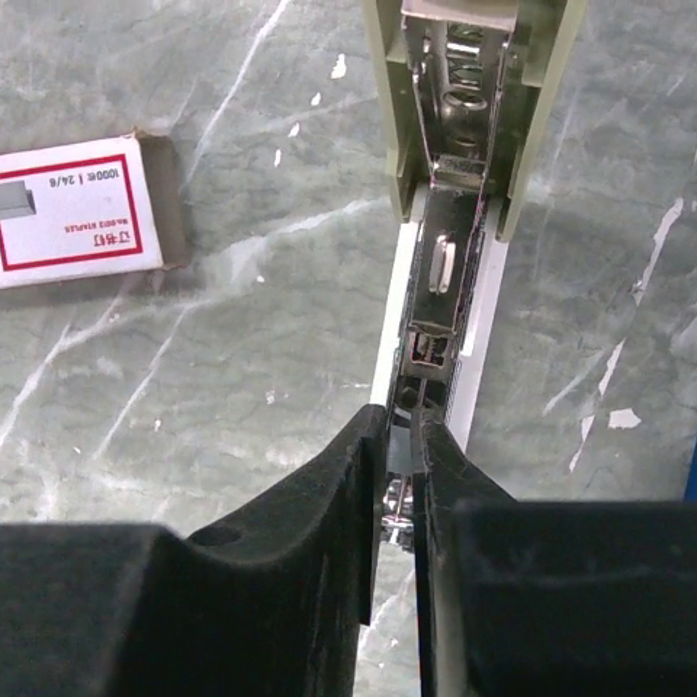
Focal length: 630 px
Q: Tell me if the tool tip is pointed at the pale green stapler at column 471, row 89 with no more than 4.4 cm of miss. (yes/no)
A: No
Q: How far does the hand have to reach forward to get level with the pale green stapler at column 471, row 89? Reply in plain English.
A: Along the tool axis, the pale green stapler at column 471, row 89 sits beyond the tool tip by 0.6 cm.
